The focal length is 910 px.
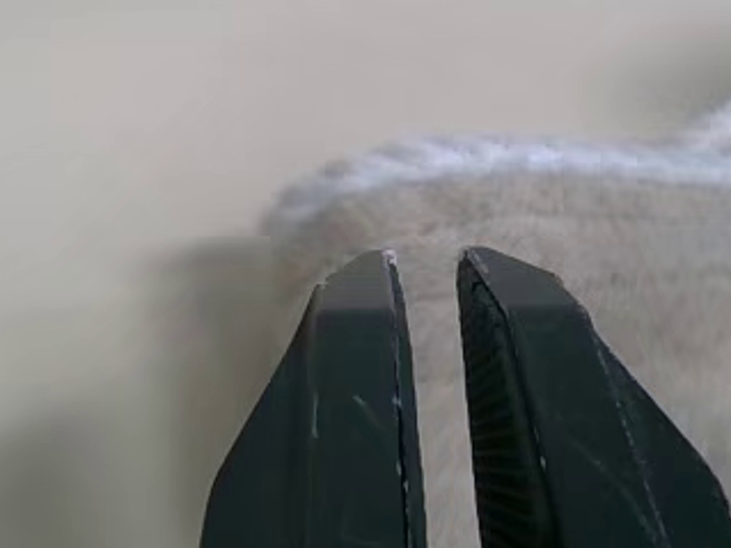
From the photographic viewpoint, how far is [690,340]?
0.175 metres

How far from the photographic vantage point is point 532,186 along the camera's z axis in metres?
0.185

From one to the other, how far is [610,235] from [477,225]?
0.096 ft

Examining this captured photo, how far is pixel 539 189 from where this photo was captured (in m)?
0.185

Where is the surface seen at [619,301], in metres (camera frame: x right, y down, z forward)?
(0.048, 0.005, 0.174)

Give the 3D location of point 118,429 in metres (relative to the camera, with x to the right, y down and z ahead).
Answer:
(-0.039, 0.025, 0.145)

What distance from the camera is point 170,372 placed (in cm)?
15.4

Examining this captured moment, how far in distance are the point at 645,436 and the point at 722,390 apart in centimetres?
11.1

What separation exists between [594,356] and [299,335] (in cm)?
2.4

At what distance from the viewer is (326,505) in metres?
0.063

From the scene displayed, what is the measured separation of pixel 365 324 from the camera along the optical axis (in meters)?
0.078

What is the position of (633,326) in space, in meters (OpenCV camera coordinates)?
(0.050, 0.010, 0.172)

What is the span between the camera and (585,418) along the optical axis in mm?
70

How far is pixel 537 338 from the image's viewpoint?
0.076 meters

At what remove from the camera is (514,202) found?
0.181 m
